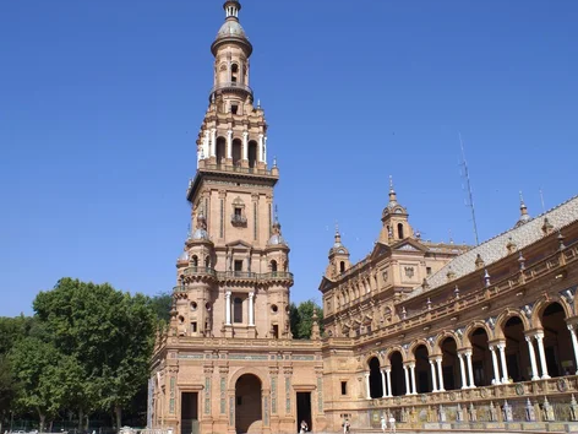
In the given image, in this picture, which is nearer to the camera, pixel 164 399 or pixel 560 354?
pixel 560 354

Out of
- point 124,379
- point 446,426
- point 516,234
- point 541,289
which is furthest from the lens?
point 124,379

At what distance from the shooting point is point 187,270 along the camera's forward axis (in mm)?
58412

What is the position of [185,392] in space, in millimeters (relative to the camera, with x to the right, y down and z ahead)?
(-8977, 15222, 51781)

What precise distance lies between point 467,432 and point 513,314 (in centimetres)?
742

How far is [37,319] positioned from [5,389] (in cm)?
2886

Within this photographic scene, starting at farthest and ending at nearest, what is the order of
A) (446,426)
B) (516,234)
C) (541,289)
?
1. (516,234)
2. (446,426)
3. (541,289)

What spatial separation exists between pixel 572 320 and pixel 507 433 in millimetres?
6940

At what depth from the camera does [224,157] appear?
66.1 metres

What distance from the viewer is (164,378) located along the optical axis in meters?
50.2

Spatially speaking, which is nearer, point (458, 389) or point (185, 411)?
point (458, 389)

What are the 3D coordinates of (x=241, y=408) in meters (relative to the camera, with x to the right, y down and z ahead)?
(-4.28, 17.32, 54.21)

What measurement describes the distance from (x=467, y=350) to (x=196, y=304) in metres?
27.4

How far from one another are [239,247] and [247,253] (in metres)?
1.18

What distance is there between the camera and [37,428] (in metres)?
71.7

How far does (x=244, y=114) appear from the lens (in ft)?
225

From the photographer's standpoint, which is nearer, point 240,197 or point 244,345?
point 244,345

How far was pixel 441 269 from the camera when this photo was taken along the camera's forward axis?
60.9m

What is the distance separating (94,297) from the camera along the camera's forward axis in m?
61.6

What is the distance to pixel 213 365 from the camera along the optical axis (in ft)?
167

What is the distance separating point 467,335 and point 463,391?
3.57 m

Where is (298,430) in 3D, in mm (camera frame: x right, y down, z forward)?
(802, 19121, 53859)

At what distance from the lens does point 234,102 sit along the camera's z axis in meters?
69.6
